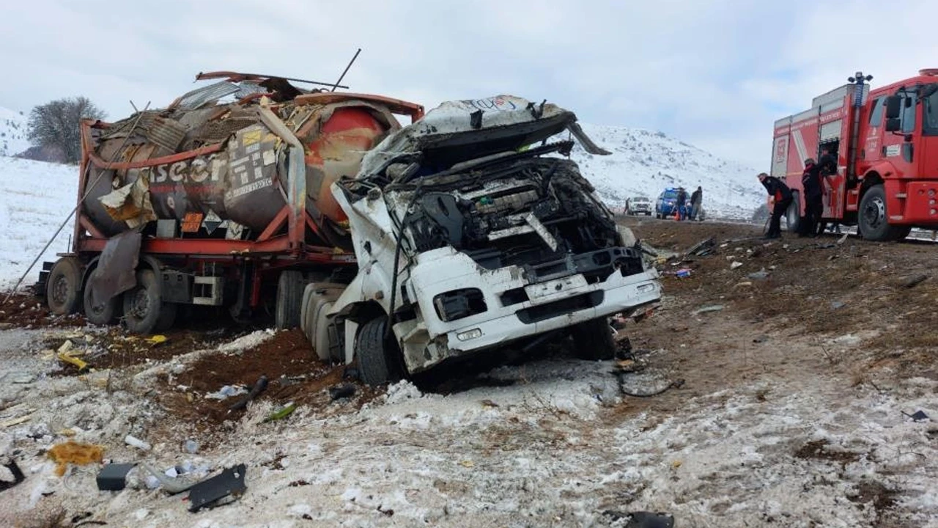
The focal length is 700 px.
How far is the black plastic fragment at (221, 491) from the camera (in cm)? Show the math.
Edges: (188, 500), (246, 471)
Physical size ≈ 31.0 cm
Size in pixels = √((246 − 188)² + (500 − 471)²) = 65 px
Depth = focal length × physical size ÷ size in pixels = 700 × 31.0 ÷ 65 = 333.8 cm
